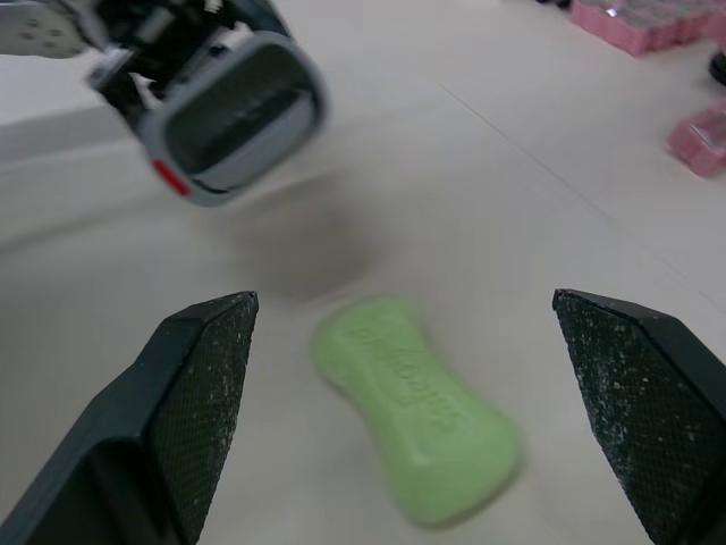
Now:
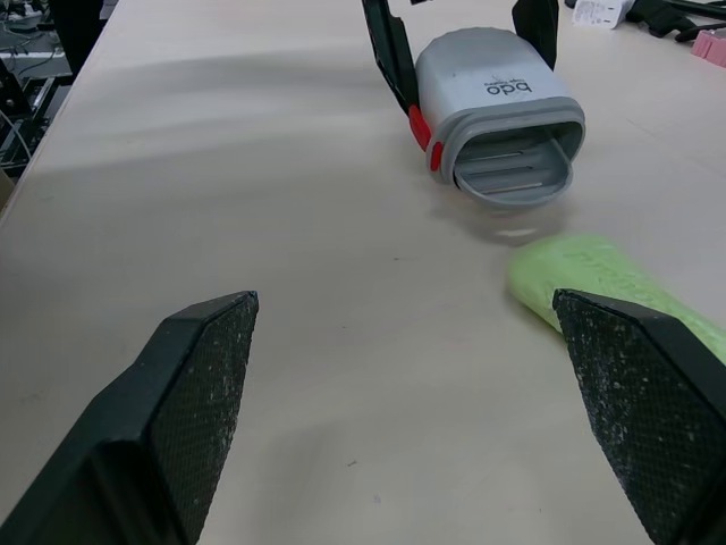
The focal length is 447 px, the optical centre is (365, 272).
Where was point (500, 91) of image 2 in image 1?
moved
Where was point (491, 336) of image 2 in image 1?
[299, 412]
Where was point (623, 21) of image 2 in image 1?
out of view
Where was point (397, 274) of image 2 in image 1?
hidden
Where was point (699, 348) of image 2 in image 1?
on the gripper
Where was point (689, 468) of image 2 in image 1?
on the gripper
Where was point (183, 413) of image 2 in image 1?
on the gripper
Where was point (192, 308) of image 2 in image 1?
on the gripper
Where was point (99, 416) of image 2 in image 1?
on the gripper
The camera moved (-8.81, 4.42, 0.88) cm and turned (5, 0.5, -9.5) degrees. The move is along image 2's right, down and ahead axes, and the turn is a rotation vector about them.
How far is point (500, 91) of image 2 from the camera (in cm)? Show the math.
Match in image 1: it moved, so can't triangulate
Depth by eye ≈ 19.5 cm
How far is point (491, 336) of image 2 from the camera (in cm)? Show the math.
Match in image 1: (299, 412)
Lens distortion: small
Without the rotation = (299, 412) rotated by (-5, -0.5, 9.5) degrees = (267, 442)
Disparity in x = 267 - 491 = -224 px
Pixels from centre = 267 - 365 = -98 px
Depth = (focal length × move right - pixels from centre × move ahead) / disparity = (447 × (-8.81) - (-98) × 0.88) / (-224) = (-3938.07 - (-86.24)) / (-224) = -3851.83 / (-224) = 17.2 cm
